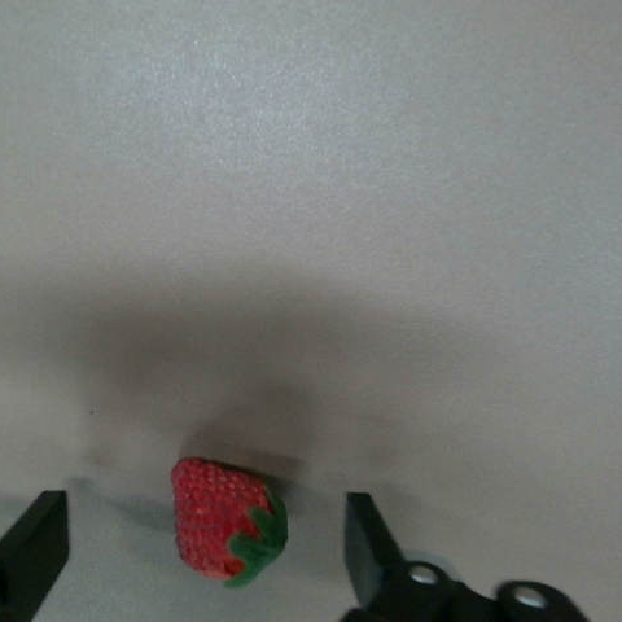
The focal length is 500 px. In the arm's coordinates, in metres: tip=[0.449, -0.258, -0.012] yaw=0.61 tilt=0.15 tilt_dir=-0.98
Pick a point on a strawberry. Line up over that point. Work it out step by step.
Strawberry: at (230, 525)
Going straight down, the gripper lands at: (207, 506)
Error right in the picture ≈ 0.009 m
Error up in the picture ≈ 0.013 m (measured in the arm's xy plane; from this camera angle, the point appears below the landing spot)
Picture right, in the arm's axes = (cos(yaw), sin(yaw)) = (cos(0.61), sin(0.61)) = (0.820, 0.573)
Picture up, in the arm's axes = (-sin(yaw), cos(yaw)) = (-0.573, 0.820)
Move = error right · picture right + error up · picture up = 0.009 · (0.820, 0.573) + 0.013 · (-0.573, 0.820) = (0.000, 0.016) m
Target = tip + move = (0.449, -0.258) + (0.000, 0.016) = (0.449, -0.242) m
Length of the move = √(0.000² + 0.016²) = 0.016 m
Lined up to begin with (within 0.02 m)? 0.016 < 0.02, so yes
